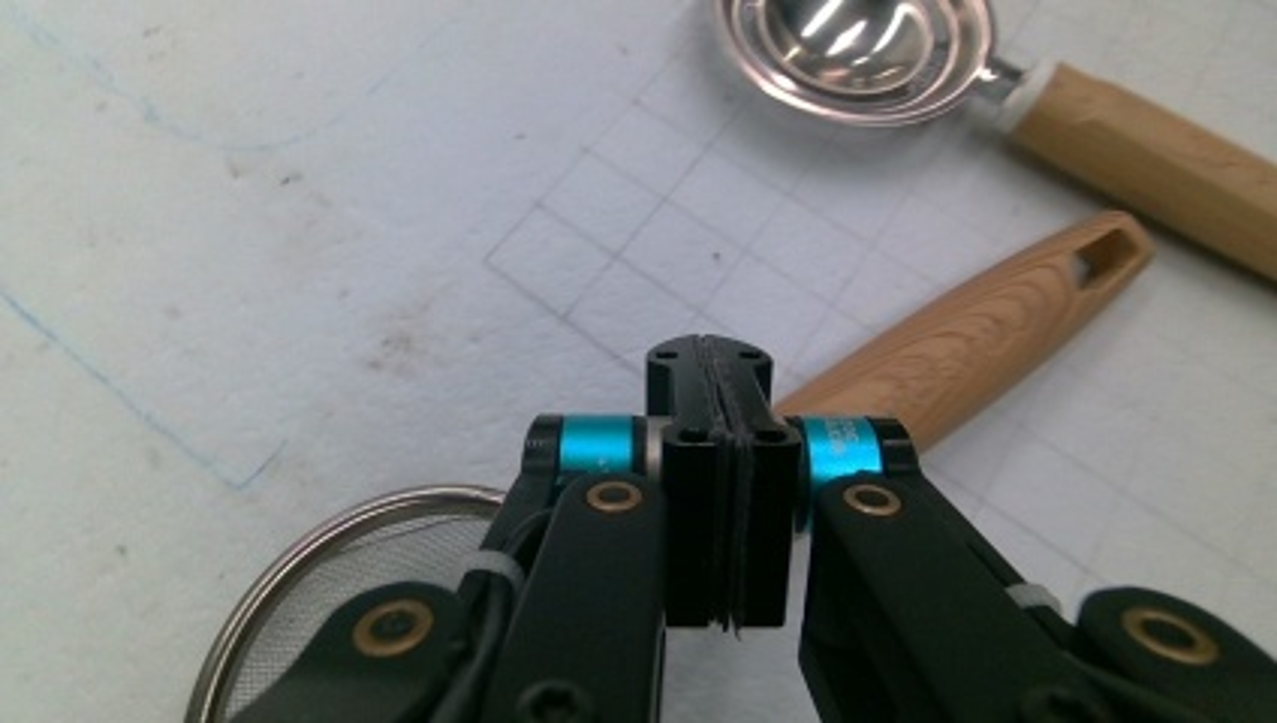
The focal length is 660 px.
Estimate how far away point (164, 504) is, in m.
0.13
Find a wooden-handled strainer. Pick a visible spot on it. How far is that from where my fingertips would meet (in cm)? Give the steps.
Where the fingertips would meet: at (694, 404), depth ≈ 11.4 cm
Wooden-handled strainer: at (965, 341), depth ≈ 12.7 cm
Forward = object depth − fingertip depth = 12.7 − 11.4 = 1.3 cm
Right of the fingertips ≈ 5.4 cm
Down from the fingertips ≈ -1.1 cm
Straight-line distance = √(forward² + right² + down²) = √(1.3² + 5.4² + (-1.1)²) = 5.7 cm
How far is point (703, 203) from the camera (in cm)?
15.9
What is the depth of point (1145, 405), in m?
0.14
